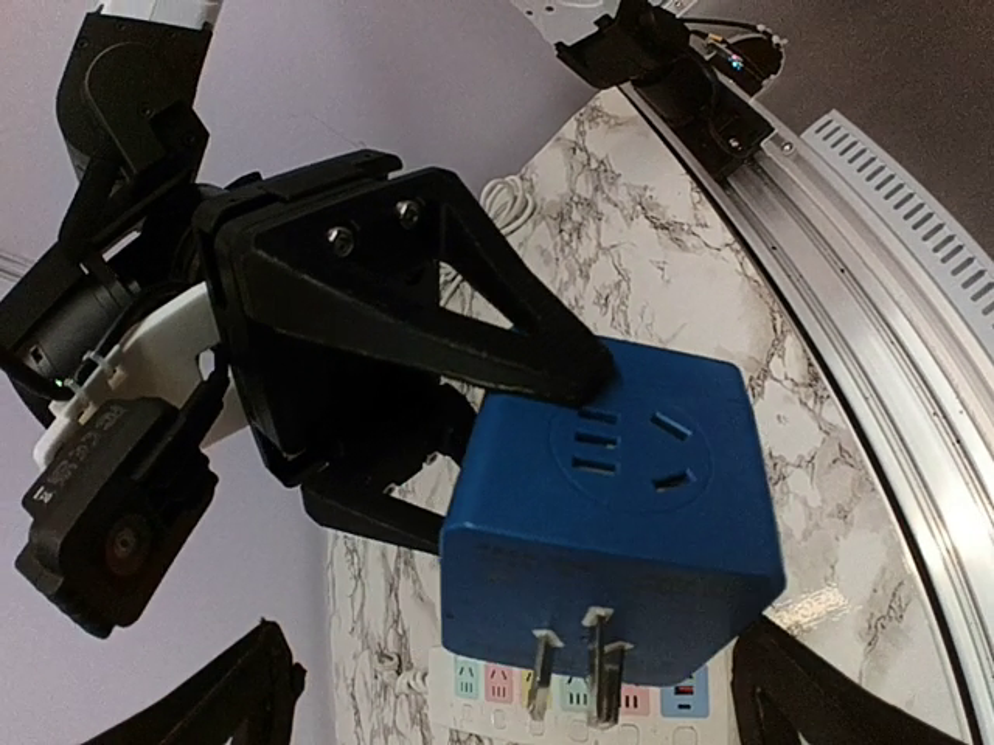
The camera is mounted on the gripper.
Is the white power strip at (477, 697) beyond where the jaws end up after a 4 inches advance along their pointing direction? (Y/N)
Y
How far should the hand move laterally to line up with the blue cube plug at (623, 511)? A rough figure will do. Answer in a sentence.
The lateral shift required before the jaws line up with the blue cube plug at (623, 511) is 2 centimetres right.
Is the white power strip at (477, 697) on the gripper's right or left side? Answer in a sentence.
From the hand's current position, the white power strip at (477, 697) is to the left.
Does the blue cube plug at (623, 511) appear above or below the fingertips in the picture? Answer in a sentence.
In the picture, the blue cube plug at (623, 511) is above the fingertips.
